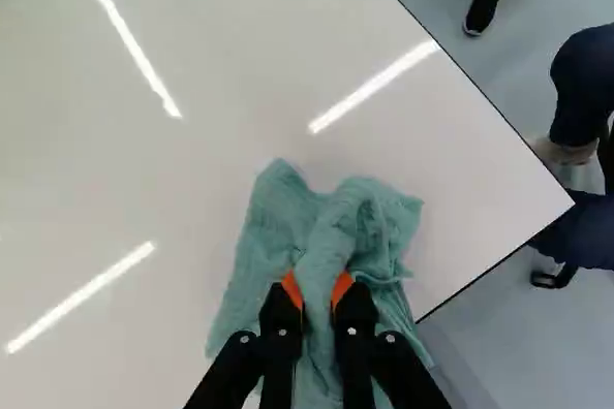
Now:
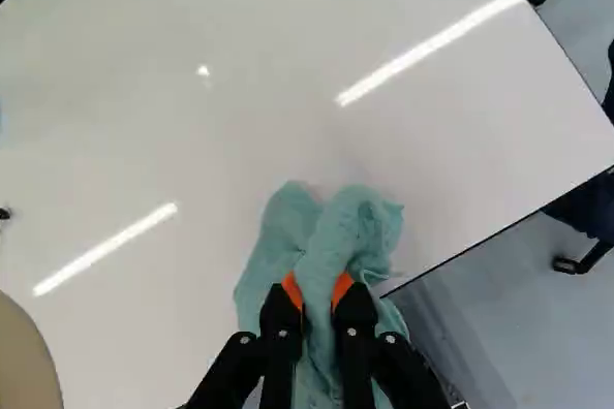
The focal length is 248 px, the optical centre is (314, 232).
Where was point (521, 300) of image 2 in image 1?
[506, 320]
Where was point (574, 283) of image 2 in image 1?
[555, 297]
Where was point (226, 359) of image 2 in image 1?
on the gripper
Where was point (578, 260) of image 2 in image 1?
[555, 275]
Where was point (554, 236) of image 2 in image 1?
[528, 251]
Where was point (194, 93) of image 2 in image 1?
[85, 171]
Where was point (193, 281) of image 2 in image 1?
[90, 393]
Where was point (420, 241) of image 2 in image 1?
hidden
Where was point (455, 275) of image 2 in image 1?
hidden
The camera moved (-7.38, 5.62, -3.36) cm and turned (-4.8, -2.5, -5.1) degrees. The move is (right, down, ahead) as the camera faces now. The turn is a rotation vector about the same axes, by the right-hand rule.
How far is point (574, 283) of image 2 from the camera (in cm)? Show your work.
In image 1: (555, 297)
Lens distortion: too large to triangulate
Depth ≈ 93.1 cm
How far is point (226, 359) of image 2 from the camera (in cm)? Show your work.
In image 1: it moves with the camera, so can't triangulate
Depth ≈ 11.3 cm
